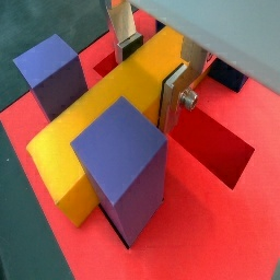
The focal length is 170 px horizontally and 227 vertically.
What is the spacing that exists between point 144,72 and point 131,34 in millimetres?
29

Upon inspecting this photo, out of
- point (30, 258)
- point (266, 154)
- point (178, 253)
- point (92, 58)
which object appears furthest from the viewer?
point (92, 58)

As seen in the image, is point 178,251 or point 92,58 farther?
point 92,58

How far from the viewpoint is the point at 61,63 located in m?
0.11

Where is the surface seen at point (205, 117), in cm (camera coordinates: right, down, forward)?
(6.0, -1.5, 14.9)

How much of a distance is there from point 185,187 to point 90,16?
0.30 m

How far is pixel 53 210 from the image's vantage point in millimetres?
121

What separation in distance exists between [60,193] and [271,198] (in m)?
0.13

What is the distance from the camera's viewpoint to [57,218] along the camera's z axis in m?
0.12

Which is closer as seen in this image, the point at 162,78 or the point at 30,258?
the point at 162,78

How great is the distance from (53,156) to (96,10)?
0.29 meters

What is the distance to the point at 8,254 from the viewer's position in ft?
0.53

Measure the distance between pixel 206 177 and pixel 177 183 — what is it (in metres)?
0.02

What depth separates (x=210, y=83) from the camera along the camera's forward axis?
163mm

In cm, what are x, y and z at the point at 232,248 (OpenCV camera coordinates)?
(5.6, 4.7, 9.8)

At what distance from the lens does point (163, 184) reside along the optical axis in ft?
0.31

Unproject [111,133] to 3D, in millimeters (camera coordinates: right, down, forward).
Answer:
(-11, -2, 77)

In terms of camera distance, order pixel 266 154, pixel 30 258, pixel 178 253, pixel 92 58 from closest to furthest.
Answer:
1. pixel 178 253
2. pixel 266 154
3. pixel 30 258
4. pixel 92 58

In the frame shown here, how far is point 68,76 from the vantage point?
0.362 feet

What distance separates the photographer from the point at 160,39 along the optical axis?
13.9cm

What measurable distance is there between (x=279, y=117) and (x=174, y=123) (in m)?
0.09

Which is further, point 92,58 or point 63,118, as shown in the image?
point 92,58

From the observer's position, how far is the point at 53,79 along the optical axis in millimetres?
104
